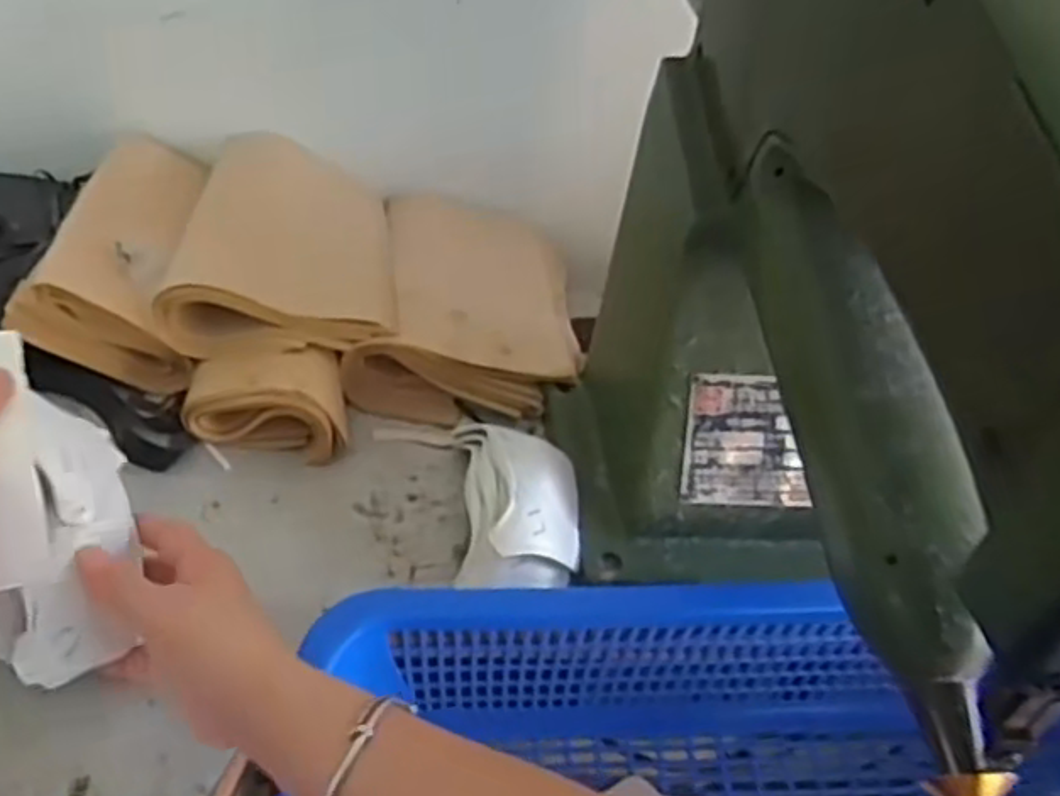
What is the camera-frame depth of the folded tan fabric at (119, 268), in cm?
71.3
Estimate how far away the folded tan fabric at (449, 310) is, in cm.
74.4
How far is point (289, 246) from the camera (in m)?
0.695
